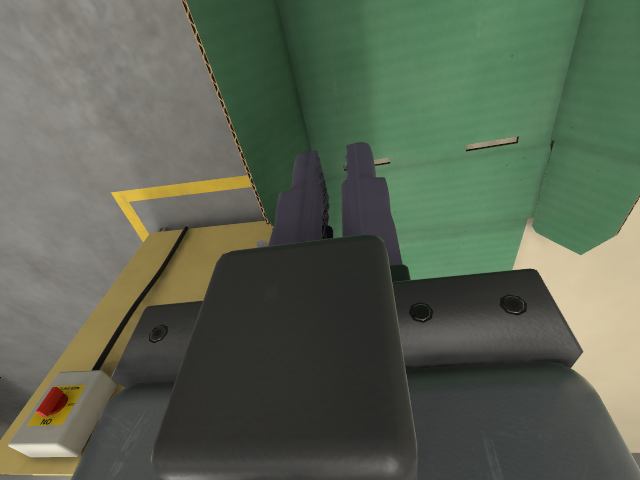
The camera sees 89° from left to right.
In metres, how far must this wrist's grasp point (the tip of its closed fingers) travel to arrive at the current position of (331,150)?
0.070

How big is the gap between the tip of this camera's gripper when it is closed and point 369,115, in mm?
70

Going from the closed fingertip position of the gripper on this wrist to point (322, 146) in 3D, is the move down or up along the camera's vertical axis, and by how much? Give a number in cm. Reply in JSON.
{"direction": "up", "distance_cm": 3.0}

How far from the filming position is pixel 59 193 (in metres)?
1.301

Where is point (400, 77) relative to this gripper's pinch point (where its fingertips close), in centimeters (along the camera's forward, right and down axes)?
(3.3, 3.9, -6.2)

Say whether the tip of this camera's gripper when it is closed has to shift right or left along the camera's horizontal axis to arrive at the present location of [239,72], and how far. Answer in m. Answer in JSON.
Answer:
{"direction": "left", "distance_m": 0.047}

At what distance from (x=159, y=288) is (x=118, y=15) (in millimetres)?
799

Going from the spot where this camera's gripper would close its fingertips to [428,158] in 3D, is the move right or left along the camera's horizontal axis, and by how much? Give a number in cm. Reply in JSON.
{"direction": "right", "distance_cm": 6.5}

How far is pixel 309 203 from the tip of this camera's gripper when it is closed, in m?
0.042

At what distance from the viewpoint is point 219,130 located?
1104 mm

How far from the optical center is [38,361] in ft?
7.163

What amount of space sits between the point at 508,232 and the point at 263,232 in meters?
1.015

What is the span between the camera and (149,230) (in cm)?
140.2

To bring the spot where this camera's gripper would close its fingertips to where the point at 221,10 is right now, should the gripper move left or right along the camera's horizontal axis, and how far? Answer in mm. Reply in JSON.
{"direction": "left", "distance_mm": 51}

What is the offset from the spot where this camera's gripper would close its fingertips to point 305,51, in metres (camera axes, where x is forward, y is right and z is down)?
(0.027, -0.016, -0.073)

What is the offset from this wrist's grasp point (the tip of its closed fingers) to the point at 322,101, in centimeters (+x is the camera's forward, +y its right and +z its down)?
(4.4, -0.7, -5.3)

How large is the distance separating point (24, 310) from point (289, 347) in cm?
245.3

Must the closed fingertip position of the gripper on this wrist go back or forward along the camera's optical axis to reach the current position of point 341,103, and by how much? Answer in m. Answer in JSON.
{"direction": "forward", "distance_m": 0.044}

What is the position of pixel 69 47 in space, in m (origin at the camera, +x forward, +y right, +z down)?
(0.964, -0.742, -0.571)

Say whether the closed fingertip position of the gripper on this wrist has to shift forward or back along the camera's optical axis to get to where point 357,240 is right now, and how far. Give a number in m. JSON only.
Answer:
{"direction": "back", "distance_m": 0.099}
